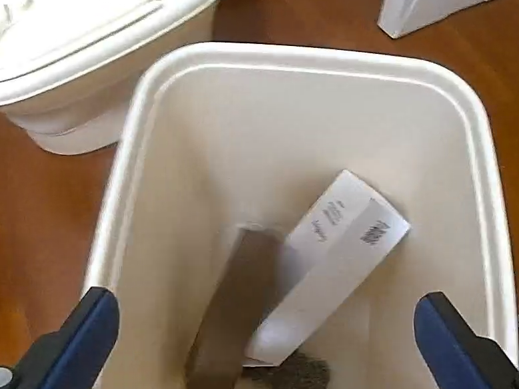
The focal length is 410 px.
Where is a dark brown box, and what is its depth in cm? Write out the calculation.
Position in the image: (233, 312)
Edges: (209, 303), (258, 324)
Apparent span = sqrt((258 - 209)^2 + (324 - 303)^2) = 53 px
Actual span ≈ 4.3 cm
Distance = focal length * actual span / apparent span = 410 * 4.3 / 53 = 33.3 cm
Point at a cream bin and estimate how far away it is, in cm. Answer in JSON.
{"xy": [483, 132], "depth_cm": 21.4}
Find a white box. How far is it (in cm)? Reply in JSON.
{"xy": [330, 266], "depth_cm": 32.6}
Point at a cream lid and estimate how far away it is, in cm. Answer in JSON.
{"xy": [90, 6], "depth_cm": 35.2}
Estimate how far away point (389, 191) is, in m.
0.329
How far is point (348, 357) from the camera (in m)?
0.383
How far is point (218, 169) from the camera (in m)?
0.335
